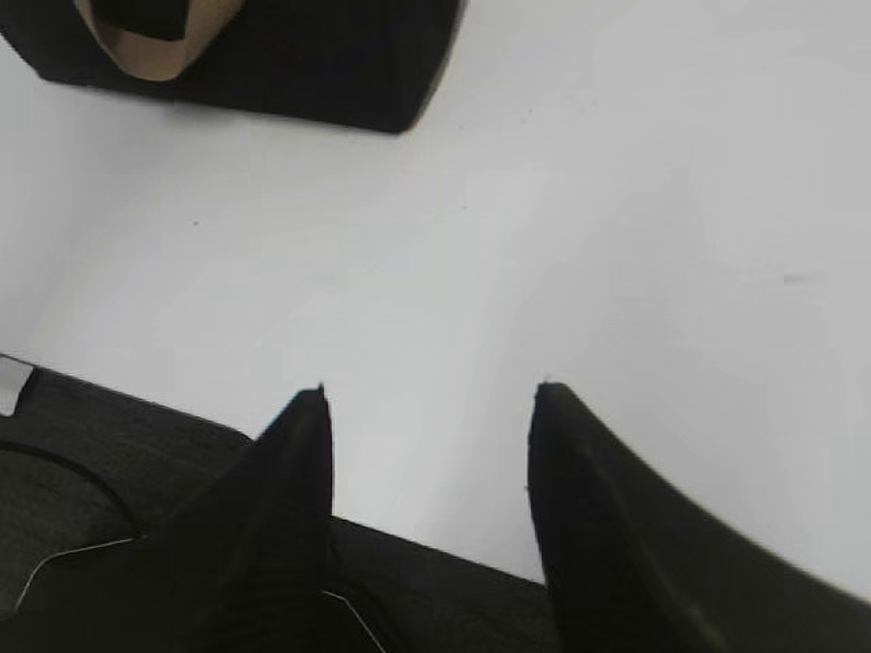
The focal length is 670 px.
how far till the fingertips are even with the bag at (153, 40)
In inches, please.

Looks like 10.8 inches.

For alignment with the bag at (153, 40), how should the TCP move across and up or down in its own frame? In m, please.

Move 0.138 meters to the left and 0.053 meters up.

